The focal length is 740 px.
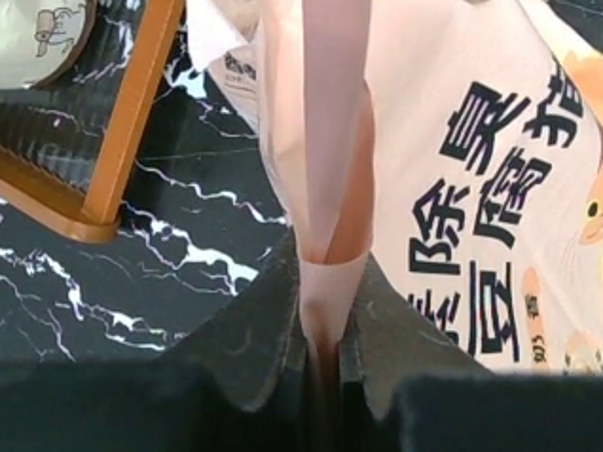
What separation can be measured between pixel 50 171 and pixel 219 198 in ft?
0.41

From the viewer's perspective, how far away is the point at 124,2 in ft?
1.41

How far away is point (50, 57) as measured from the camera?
1.333ft

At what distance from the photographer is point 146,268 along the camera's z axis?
454 mm

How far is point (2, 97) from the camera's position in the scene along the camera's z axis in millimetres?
483

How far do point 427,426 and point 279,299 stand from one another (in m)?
0.07

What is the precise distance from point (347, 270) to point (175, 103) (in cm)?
33.5

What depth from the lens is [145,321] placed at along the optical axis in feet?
1.51

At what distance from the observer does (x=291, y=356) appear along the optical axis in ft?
0.28

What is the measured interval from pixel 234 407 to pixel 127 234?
424mm

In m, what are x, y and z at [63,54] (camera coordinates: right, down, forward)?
(-0.134, -0.097, 0.413)

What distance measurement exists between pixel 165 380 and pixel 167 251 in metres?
0.42

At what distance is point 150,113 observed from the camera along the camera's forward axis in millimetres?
437

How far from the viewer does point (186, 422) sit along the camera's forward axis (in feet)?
0.11

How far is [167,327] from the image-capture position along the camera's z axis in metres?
0.45

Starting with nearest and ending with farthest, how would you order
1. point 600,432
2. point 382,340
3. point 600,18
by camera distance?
point 600,432
point 382,340
point 600,18

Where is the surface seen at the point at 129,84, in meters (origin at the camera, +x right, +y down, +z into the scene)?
(-0.096, -0.079, 0.412)

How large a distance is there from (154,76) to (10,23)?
0.08 meters

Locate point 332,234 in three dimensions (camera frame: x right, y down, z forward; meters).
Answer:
(0.004, 0.001, 0.104)

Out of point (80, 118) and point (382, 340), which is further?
point (80, 118)

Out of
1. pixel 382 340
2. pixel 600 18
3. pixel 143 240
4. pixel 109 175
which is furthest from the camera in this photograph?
pixel 143 240

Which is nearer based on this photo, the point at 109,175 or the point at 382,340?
the point at 382,340

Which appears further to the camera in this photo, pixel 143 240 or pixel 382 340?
pixel 143 240
